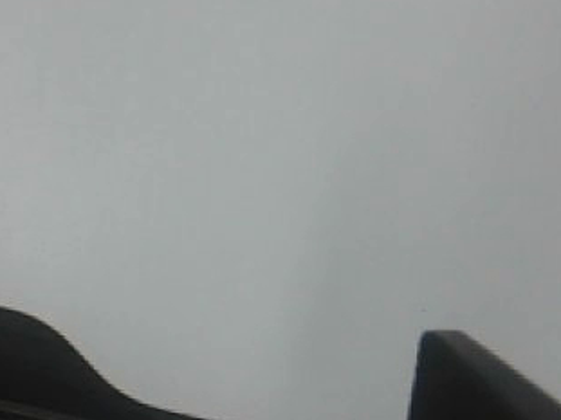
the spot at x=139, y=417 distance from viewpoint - 35.9 centimeters
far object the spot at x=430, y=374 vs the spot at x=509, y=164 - The spot at x=509, y=164
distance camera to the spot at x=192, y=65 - 35.3 centimeters
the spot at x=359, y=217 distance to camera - 35.6 centimeters
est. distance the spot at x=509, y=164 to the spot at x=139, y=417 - 17.4 centimeters
